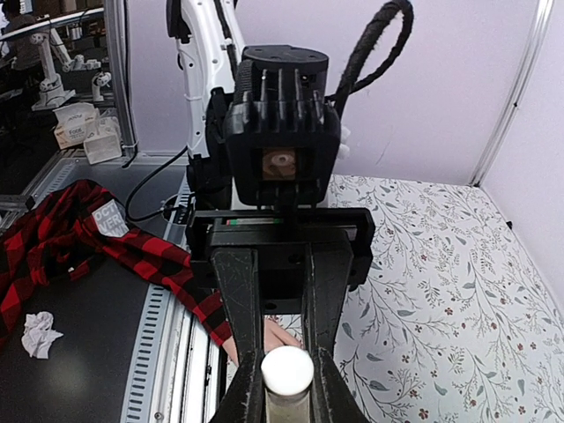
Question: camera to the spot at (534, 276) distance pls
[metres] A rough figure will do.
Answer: 0.53 metres

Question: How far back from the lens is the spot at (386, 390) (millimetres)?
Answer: 357 millimetres

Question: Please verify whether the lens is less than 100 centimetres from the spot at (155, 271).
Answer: yes

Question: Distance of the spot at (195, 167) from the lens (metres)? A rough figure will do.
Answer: 0.48 metres

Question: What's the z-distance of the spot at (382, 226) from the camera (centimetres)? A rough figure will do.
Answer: 61 centimetres

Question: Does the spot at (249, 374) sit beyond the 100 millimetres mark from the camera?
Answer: no

